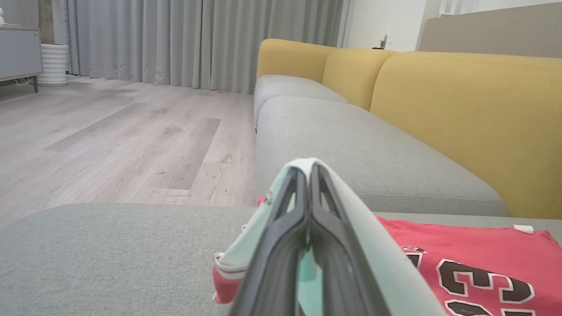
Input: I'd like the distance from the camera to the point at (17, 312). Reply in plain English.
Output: The distance between the camera and the point at (17, 312) comes out to 242 millimeters.
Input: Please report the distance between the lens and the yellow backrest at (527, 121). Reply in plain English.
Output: The estimated depth of the yellow backrest at (527, 121) from the camera is 669 millimeters.
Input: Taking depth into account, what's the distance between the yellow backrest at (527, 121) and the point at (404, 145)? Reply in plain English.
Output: As the crow flies, the yellow backrest at (527, 121) to the point at (404, 145) is 317 millimeters.
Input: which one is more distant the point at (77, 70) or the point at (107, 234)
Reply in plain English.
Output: Between the point at (77, 70) and the point at (107, 234), the more distant from the lens is the point at (77, 70).
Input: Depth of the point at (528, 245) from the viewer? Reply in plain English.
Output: The estimated depth of the point at (528, 245) from the camera is 339 millimeters.
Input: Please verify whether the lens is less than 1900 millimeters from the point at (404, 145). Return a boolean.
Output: true
